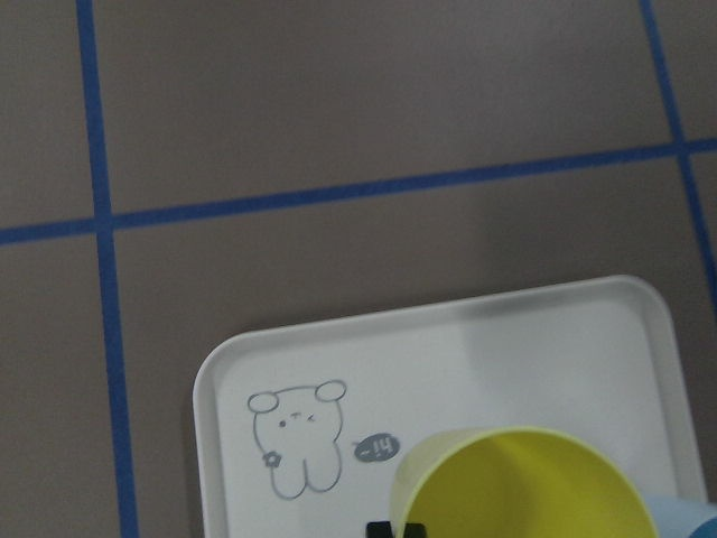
Figure out whether the surface at (409,82) or the surface at (171,447) is nearer the camera.
the surface at (171,447)
What depth would a depth sensor at the camera report for the surface at (612,298)? No need to be exact.
39 cm
From the surface at (171,447), how far is the surface at (409,82)? No need to be exact.
32 cm
How far would I have to move to get from the surface at (167,223) to the surface at (233,312) in a straight line? No need to be exact.
8 cm
How far is the surface at (233,312) from me, looking through this camera? No need to be exact.
36 cm
